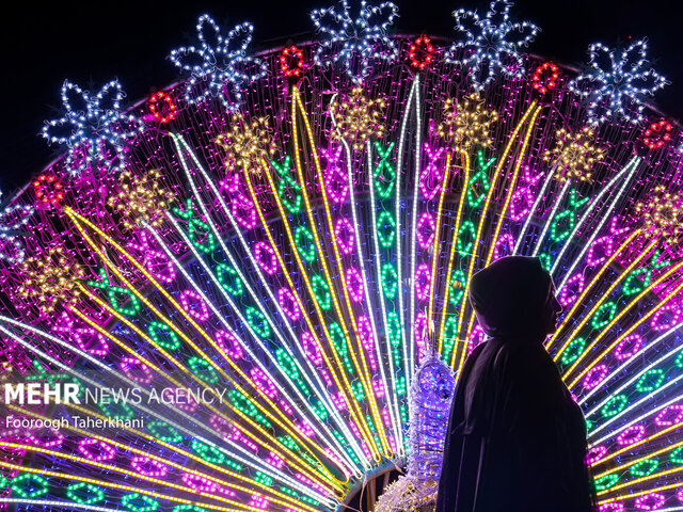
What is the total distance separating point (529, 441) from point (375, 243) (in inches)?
134

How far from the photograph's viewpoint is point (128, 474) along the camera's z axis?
5.96 metres

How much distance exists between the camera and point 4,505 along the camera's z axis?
6.00 metres

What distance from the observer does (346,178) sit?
6187 millimetres

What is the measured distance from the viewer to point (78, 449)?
6265mm

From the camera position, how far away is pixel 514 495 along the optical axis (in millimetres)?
2464

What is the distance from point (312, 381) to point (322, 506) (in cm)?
121

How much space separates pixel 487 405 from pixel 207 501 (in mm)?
4562

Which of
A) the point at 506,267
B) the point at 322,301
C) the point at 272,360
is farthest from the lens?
the point at 322,301

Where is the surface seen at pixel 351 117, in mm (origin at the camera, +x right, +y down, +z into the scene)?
(91, -1233, 6120)

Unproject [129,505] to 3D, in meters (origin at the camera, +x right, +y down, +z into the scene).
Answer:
(-1.88, 2.21, 6.10)

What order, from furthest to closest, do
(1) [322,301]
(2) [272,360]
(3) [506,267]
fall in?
(1) [322,301] > (2) [272,360] > (3) [506,267]

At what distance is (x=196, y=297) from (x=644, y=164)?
14.0 feet

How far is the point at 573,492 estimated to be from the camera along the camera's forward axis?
2.48 m

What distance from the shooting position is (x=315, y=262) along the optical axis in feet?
24.4

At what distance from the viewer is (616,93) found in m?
6.15

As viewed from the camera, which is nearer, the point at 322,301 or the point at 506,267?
the point at 506,267

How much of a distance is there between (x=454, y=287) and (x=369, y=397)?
1.28 m

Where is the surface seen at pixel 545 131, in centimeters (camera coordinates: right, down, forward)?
(190, -116, 635)

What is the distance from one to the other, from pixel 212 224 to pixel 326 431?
2.08 meters

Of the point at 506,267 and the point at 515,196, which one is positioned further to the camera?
the point at 515,196

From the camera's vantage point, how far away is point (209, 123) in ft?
20.5
